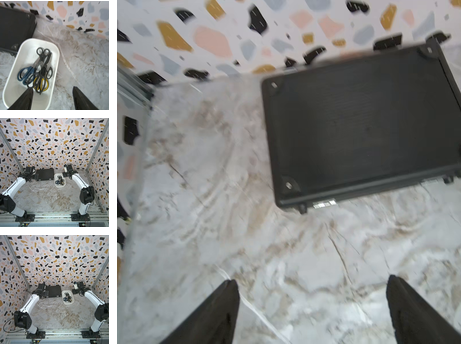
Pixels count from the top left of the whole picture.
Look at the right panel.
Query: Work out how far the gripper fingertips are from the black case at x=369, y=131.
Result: roughly 8.8 in
